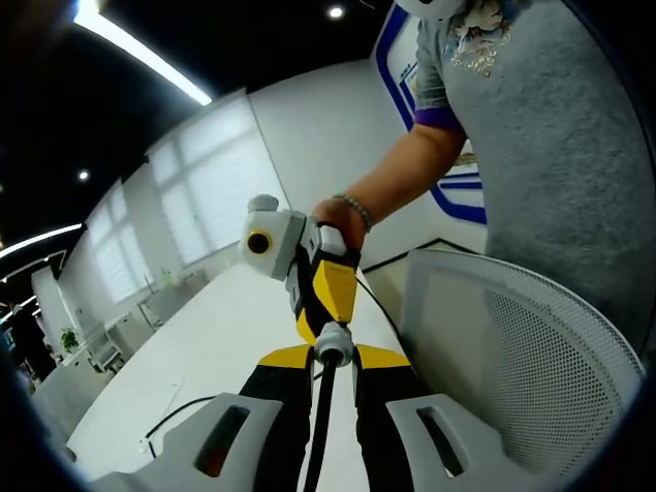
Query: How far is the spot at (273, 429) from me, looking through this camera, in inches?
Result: 1.8 inches.
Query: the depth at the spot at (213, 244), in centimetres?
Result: 249.7 centimetres.
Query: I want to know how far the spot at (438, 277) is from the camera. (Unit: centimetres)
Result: 29.7 centimetres.
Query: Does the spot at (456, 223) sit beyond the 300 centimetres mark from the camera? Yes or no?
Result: No.
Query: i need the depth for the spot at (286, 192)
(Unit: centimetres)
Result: 239.7 centimetres.
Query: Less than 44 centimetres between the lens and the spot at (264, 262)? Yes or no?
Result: Yes.
